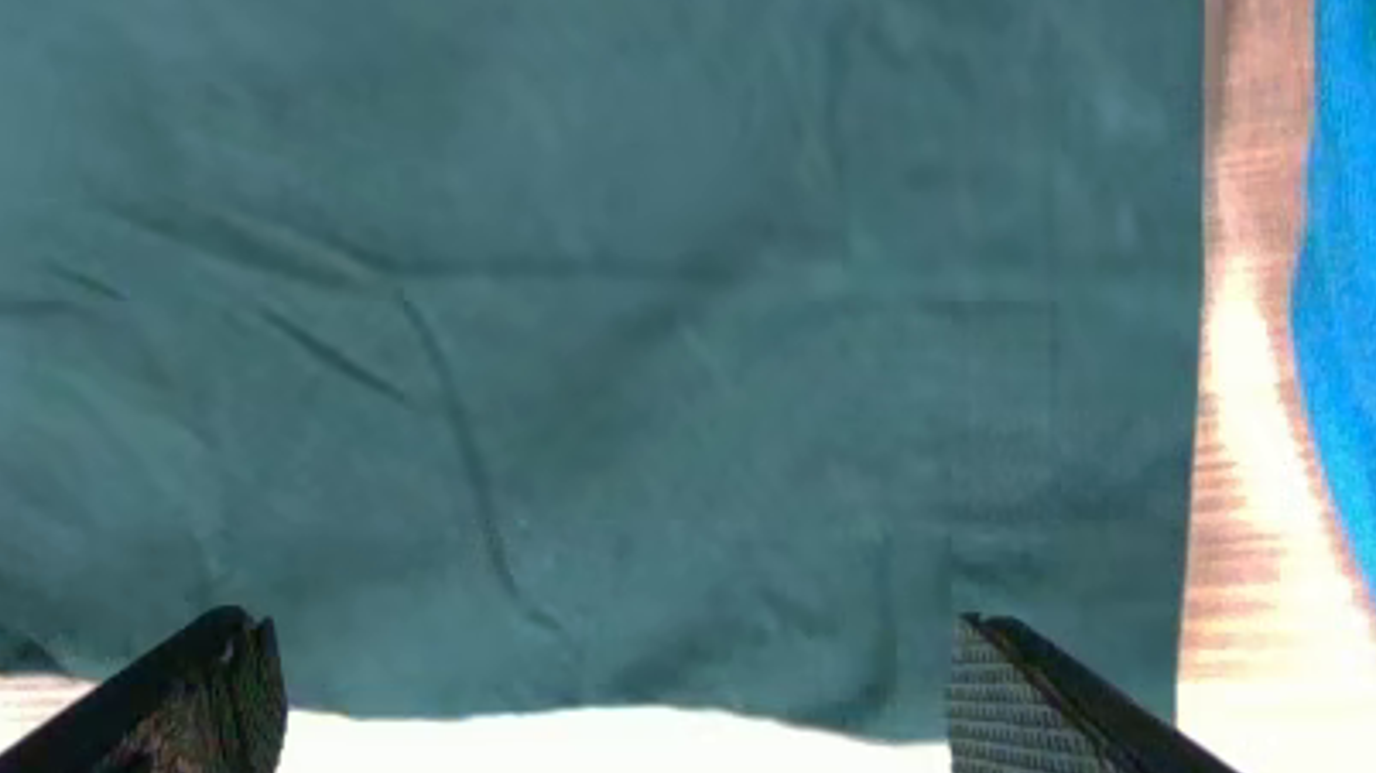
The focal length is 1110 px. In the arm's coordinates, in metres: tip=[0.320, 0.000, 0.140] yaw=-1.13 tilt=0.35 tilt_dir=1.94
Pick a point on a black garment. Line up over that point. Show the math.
Black garment: pixel (405, 90)
Going straight down, the gripper lands at: (877, 149)
Error right in the image ≈ -0.112 m
Error up in the image ≈ 0.002 m
Image right, in the arm's axes = (cos(yaw), sin(yaw)) = (cos(-1.13), sin(-1.13)) = (0.427, -0.904)
Image up, in the arm's axes = (-sin(yaw), cos(yaw)) = (0.904, 0.427)
Move = error right * image right + error up * image up = -0.112 * (0.427, -0.904) + 0.002 * (0.904, 0.427) = (-0.046, 0.102) m
New position = tip + move = (0.320, 0.000) + (-0.046, 0.102) = (0.274, 0.102) m
Length of the move = sqrt((-0.046)^2 + 0.102^2) = 0.112 m
Lined up to begin with (within 0.02 m)? 0.112 >= 0.02, so no
